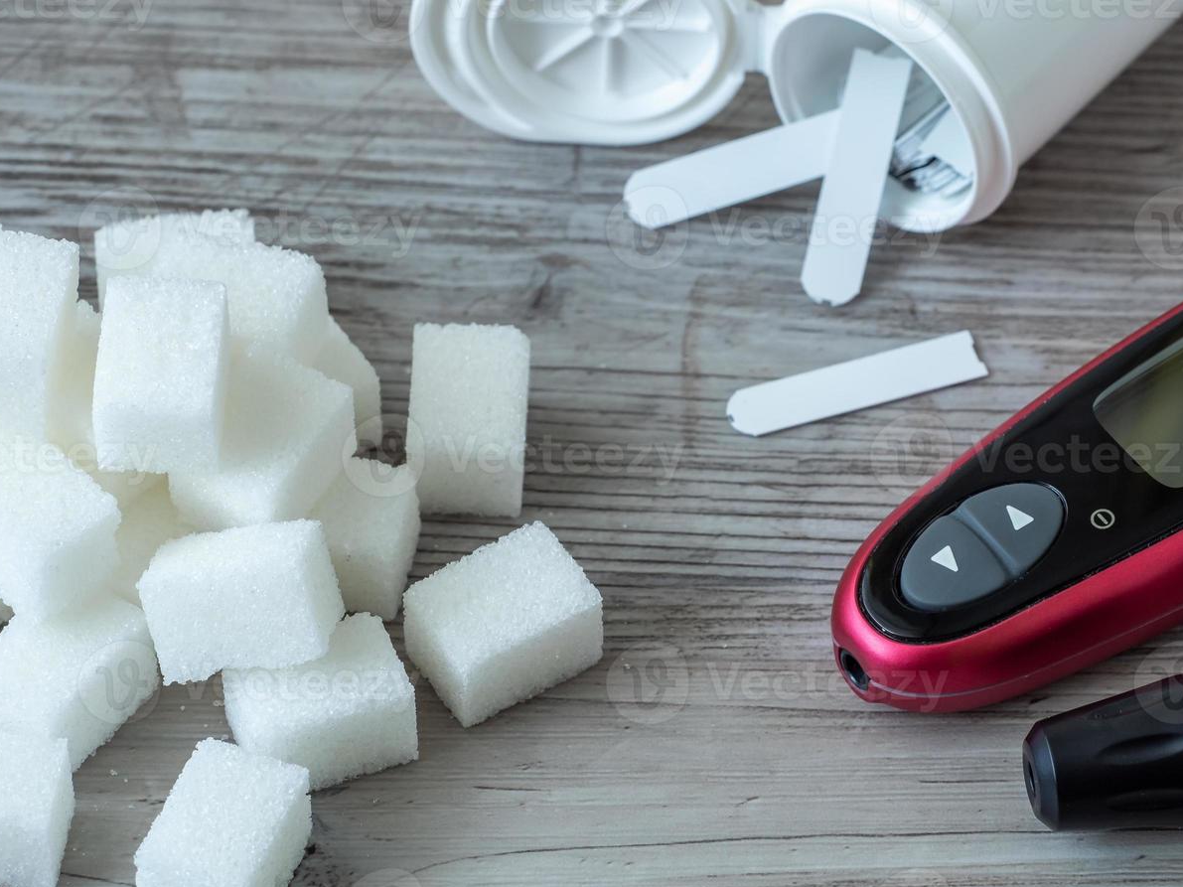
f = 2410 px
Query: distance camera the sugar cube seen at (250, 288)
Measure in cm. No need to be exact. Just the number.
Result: 27
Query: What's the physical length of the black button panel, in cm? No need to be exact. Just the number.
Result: 2
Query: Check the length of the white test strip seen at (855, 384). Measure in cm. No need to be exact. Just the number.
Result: 3
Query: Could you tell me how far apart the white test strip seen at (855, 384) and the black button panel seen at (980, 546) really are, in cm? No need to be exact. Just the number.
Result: 4
